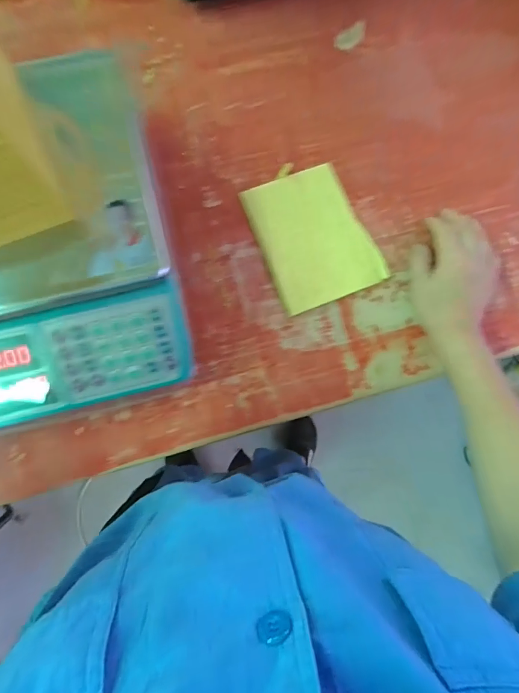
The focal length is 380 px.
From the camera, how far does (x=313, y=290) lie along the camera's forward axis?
1.416 ft

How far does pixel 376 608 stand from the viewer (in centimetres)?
19.5

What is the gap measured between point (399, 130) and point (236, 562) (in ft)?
1.64

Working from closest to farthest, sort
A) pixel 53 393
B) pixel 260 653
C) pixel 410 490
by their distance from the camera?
1. pixel 260 653
2. pixel 53 393
3. pixel 410 490

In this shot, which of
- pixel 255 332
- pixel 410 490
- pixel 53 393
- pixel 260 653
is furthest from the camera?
pixel 410 490

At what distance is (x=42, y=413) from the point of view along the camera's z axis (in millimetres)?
365

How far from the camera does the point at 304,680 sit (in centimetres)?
14.9

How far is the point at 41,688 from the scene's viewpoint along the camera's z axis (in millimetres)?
160

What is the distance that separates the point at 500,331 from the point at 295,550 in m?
0.37

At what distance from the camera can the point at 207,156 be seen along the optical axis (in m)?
0.45

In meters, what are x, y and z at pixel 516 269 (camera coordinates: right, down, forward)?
(0.308, -0.092, 0.449)

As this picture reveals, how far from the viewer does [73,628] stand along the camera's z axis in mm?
182

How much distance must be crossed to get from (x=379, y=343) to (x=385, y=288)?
0.06m

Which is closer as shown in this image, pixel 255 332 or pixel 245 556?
pixel 245 556

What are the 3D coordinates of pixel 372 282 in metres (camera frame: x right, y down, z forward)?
(0.132, -0.074, 0.437)

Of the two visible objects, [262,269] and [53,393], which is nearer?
[53,393]

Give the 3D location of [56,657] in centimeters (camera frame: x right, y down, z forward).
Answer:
(-9.2, 14.0, 17.0)

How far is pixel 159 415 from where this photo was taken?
41.3 centimetres

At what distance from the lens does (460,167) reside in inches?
17.88

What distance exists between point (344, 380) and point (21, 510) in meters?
1.21

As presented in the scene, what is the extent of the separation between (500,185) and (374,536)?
1.457ft

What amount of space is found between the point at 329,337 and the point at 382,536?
0.22 metres

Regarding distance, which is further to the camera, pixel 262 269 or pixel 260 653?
pixel 262 269
